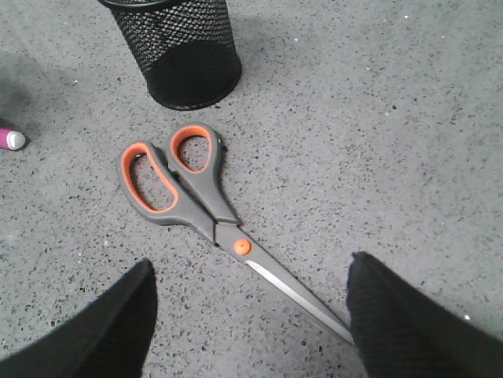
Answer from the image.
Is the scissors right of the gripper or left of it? Going by the photo, left.
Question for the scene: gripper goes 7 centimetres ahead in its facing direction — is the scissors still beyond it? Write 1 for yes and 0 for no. 1
